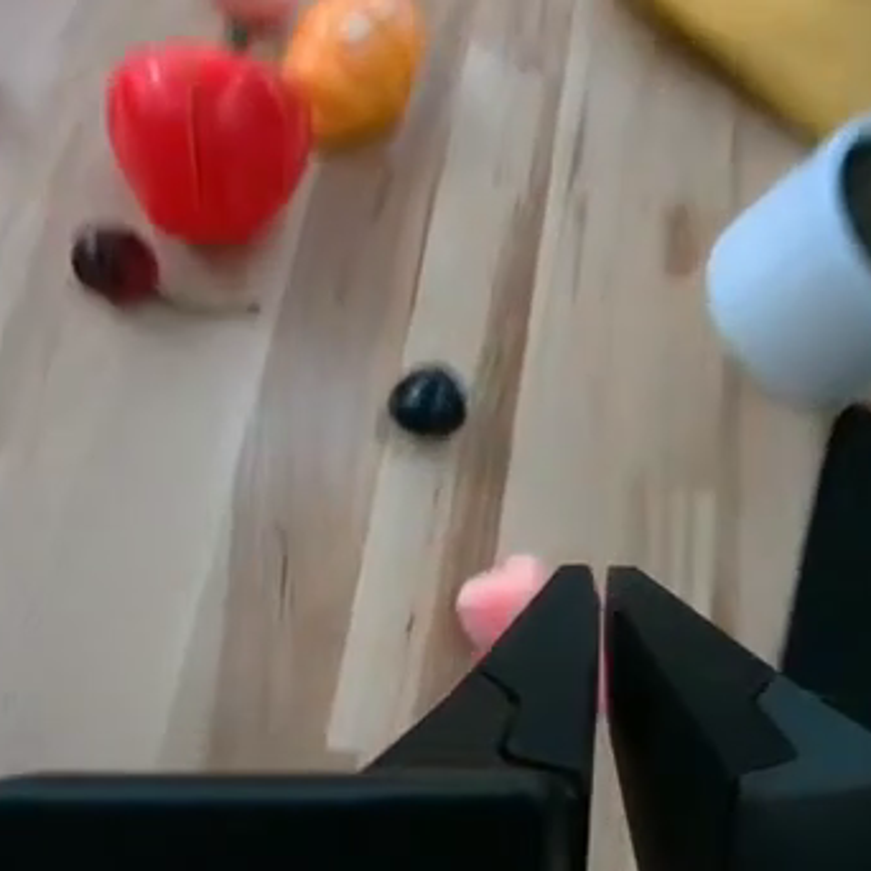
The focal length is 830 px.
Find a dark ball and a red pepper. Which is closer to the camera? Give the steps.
Dark ball: pixel (426, 406), depth ≈ 26.5 cm
Red pepper: pixel (207, 115), depth ≈ 23.0 cm
Depths: 23.0 < 26.5
Answer: red pepper
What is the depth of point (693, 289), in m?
0.352
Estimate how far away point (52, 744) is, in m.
0.210
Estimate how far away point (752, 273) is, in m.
0.330
